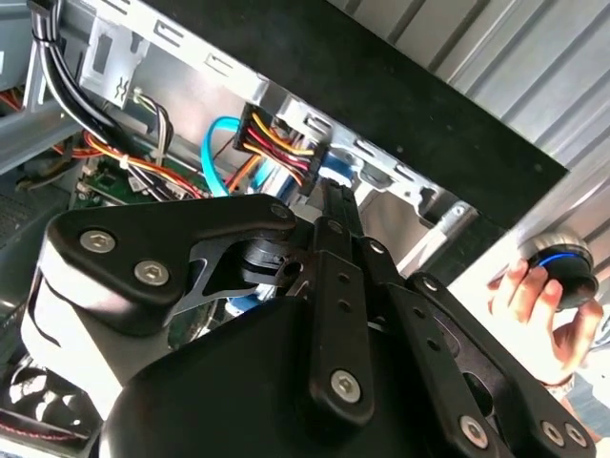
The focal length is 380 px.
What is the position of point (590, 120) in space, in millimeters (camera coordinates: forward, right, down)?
(313, 240, -89)

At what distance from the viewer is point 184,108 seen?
0.333m

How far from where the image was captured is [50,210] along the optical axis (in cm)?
35.4

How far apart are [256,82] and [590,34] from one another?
10.91 inches

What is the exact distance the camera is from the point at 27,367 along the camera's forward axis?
0.364m

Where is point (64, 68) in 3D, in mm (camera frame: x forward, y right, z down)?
(195, -126, -83)

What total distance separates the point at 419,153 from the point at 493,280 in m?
0.309

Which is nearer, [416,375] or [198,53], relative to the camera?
[416,375]

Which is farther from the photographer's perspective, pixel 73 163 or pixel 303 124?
pixel 73 163

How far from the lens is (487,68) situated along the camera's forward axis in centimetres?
29.6

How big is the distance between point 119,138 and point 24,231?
6.00 inches

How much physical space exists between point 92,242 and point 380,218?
26.5cm

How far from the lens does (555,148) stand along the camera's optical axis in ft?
1.074

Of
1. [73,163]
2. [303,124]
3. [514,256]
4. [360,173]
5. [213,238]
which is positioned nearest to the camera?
[213,238]

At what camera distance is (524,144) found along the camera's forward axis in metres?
0.155

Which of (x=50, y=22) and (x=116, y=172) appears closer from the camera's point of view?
(x=50, y=22)

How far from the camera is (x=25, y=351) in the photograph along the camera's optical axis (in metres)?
0.372

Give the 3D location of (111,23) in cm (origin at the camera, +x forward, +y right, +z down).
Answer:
(24.4, -12.6, -13.3)

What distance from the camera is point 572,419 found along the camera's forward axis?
8.7 cm

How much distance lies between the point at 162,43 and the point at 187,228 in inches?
3.88

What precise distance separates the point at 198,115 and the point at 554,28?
0.953ft

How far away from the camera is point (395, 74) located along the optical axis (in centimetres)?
14.4

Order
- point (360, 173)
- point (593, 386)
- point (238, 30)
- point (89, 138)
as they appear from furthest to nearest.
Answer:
point (593, 386)
point (89, 138)
point (360, 173)
point (238, 30)
